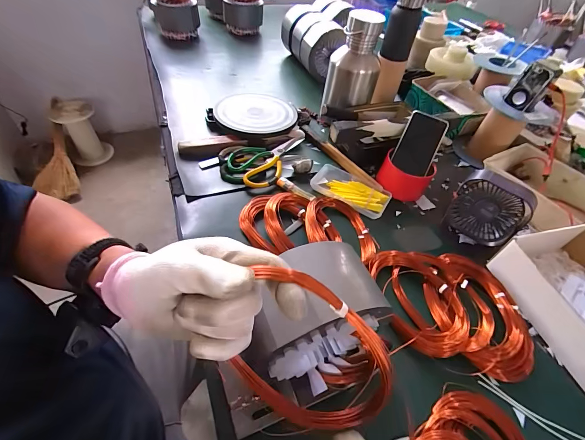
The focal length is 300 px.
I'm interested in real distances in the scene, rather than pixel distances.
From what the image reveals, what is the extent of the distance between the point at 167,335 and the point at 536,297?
0.519 metres

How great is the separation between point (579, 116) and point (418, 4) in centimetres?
68.5

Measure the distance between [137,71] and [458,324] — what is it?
6.546ft

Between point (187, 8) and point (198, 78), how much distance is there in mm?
279

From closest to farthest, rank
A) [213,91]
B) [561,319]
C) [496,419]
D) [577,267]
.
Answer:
[496,419]
[561,319]
[577,267]
[213,91]

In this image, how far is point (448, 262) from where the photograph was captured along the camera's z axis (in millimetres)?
506

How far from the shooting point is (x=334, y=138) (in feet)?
2.009

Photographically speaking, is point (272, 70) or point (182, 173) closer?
point (182, 173)

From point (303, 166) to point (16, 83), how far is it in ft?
6.564

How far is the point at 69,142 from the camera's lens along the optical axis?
178.4 cm

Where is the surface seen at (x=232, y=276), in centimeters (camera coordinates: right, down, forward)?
(-3.8, 3.6, 18.8)

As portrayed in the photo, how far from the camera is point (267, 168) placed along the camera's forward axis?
0.638m

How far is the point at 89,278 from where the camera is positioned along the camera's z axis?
0.270 metres

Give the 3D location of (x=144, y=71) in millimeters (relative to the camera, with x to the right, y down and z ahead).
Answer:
(-845, -845, 1697)

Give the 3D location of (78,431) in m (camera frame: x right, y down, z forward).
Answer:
(-0.202, 0.199, 0.281)

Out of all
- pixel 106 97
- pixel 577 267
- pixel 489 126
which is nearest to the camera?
pixel 577 267

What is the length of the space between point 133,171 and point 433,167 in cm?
174.9

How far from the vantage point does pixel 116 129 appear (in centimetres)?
203.2

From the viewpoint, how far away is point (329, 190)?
0.615 meters

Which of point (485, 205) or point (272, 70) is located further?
point (272, 70)

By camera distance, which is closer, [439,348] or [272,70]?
[439,348]

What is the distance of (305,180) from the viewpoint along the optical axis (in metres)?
0.635

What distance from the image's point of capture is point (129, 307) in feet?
0.760
